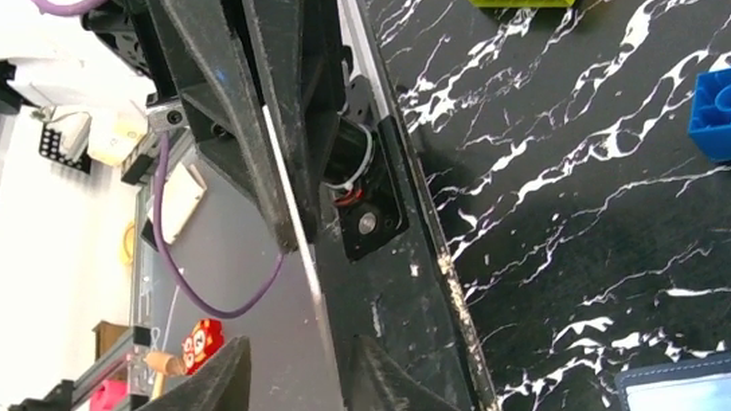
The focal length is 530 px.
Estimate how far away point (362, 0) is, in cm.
58.8
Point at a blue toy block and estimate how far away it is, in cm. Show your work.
Position in the image: (712, 117)
Opposite edges: (711, 73), (711, 159)
Size in the image = 159 − 73 = 86 px
Physical size ≈ 4.3 cm
Distance = focal length × physical size ÷ size in the image = 530 × 4.3 ÷ 86 = 26.5 cm
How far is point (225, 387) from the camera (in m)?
0.10
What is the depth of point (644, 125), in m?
0.32
